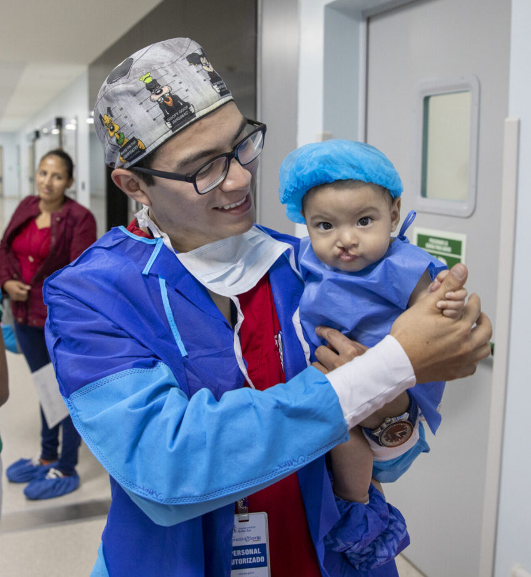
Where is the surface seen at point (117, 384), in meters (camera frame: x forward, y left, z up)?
(0.89, 0.22, -0.14)

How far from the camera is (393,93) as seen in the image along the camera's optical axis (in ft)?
8.61

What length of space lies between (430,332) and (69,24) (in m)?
4.20

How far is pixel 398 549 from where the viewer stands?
1246mm

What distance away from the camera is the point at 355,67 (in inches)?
110

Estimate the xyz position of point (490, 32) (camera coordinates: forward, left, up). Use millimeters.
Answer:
(2074, -763, 868)

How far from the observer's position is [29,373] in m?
5.18

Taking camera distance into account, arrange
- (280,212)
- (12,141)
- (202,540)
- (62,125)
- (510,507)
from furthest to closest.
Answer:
(12,141) > (62,125) > (280,212) > (510,507) > (202,540)

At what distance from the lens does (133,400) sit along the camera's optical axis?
87 centimetres

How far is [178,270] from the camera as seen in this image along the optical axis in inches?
42.7

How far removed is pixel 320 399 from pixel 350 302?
1.12ft

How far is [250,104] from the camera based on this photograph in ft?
10.6

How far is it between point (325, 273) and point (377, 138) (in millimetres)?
1752

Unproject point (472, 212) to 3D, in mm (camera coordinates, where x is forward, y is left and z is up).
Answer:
(2203, -747, 275)

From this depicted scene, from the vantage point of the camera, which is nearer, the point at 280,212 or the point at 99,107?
the point at 99,107

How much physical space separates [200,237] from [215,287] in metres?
0.10

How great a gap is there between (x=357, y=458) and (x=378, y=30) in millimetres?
2155

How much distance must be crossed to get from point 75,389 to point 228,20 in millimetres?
2853

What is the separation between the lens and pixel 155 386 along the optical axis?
0.89 m

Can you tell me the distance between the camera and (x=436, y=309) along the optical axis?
3.13ft

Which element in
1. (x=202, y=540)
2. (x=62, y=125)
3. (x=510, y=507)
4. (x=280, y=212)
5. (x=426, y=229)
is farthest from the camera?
(x=62, y=125)

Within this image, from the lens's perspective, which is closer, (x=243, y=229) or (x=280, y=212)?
(x=243, y=229)

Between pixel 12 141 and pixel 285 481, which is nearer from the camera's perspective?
pixel 285 481
